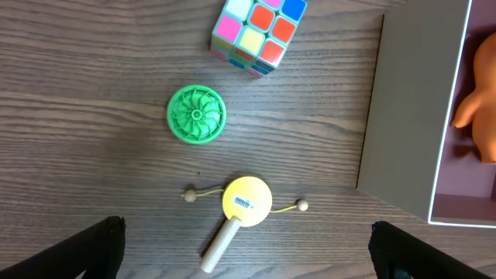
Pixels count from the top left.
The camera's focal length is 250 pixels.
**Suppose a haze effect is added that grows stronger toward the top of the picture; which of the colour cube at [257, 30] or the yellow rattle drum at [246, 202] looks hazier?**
the colour cube

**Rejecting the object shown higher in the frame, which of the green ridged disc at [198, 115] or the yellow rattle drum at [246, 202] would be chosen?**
the yellow rattle drum

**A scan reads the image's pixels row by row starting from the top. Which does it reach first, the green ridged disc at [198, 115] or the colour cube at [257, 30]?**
the colour cube

